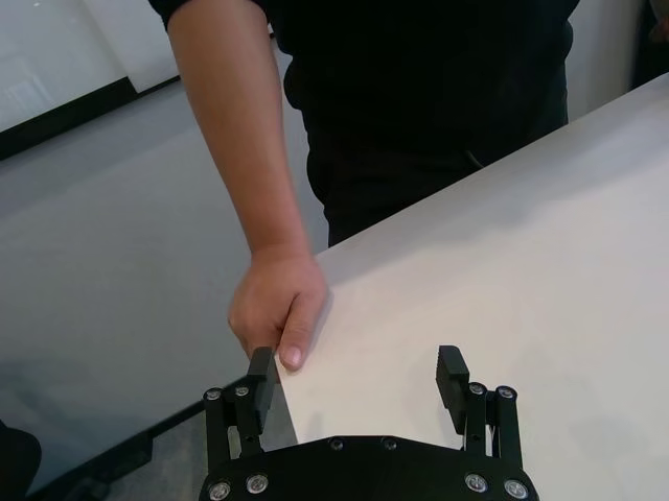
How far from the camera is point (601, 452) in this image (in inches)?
6.81

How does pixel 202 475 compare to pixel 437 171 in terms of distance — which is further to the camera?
pixel 202 475

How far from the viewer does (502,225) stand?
0.361 meters

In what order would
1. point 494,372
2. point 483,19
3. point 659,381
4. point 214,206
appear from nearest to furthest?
point 659,381 → point 494,372 → point 483,19 → point 214,206

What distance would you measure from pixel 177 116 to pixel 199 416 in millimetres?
1025

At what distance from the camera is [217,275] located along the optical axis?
130.7cm

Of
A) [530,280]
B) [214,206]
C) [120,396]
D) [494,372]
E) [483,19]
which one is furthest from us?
[120,396]

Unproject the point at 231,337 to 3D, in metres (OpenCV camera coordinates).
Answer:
(-0.340, 0.287, 1.418)

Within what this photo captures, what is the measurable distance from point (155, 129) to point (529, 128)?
36.60 inches

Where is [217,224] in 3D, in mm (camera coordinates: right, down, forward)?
(-338, -91, 1241)

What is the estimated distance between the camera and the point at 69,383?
130.0 cm

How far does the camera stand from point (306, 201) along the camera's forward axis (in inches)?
51.83

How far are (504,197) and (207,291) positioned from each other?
1.093 metres

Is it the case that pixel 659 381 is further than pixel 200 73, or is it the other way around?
pixel 200 73

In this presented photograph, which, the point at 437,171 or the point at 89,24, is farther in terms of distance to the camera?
the point at 89,24

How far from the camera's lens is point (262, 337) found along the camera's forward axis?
32.2 centimetres

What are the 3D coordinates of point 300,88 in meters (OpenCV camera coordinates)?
(-0.035, -0.199, 0.487)

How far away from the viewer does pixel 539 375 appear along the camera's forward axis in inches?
8.43

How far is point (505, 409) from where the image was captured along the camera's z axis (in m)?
0.141

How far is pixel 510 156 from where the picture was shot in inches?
18.58

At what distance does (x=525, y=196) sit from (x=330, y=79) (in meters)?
0.238

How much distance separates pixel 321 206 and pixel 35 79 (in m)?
0.807

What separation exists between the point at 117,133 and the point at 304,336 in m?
0.993
